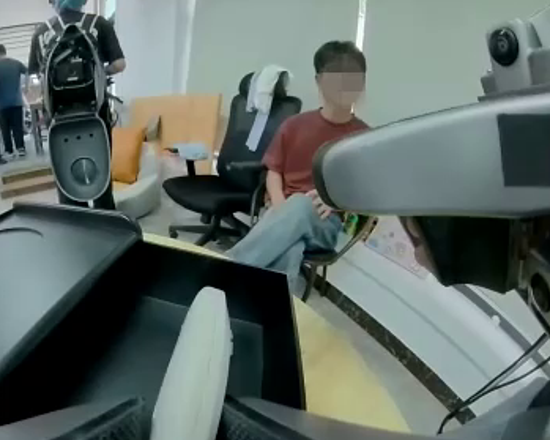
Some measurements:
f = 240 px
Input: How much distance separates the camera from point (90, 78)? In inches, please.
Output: 37.6
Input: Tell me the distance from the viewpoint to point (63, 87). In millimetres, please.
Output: 882
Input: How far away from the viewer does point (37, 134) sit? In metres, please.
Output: 2.509
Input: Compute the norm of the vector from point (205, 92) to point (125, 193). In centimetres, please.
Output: 143.6
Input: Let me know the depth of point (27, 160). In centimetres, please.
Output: 239.2
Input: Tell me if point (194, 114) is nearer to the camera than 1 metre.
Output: No.
